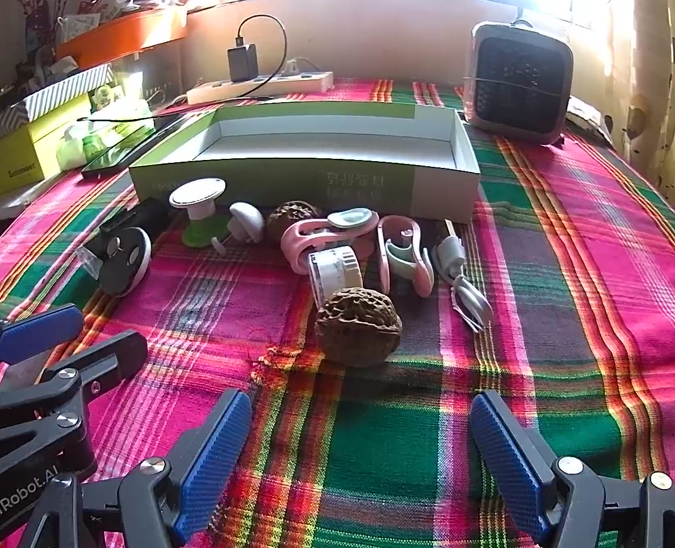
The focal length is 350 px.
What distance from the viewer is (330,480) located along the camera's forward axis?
0.099m

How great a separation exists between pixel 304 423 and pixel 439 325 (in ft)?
0.236

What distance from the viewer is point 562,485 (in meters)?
0.056

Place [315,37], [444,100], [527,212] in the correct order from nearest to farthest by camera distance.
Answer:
[527,212]
[444,100]
[315,37]

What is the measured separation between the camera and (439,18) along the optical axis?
1.670ft

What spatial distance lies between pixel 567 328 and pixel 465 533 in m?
0.108

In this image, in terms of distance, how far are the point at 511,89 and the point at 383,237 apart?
268 mm

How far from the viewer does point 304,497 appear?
95 millimetres

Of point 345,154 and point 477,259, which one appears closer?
point 477,259

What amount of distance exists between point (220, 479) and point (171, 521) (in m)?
0.026

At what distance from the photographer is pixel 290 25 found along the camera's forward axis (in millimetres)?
571

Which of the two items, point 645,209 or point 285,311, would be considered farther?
point 645,209

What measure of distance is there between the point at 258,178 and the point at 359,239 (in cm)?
8.1

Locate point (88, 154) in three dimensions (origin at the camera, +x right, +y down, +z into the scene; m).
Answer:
(-0.324, -0.162, 0.351)

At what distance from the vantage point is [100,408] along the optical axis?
118mm

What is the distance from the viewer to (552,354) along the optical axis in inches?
5.13

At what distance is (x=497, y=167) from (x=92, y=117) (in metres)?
0.507

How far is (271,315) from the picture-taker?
0.156 meters

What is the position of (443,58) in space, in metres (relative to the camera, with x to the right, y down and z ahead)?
(0.194, -0.420, 0.556)

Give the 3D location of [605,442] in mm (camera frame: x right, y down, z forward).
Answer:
(103, 63, 93)

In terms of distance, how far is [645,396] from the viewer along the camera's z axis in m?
0.104

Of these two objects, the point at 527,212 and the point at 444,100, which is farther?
the point at 444,100

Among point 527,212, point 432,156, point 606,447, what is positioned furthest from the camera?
point 432,156
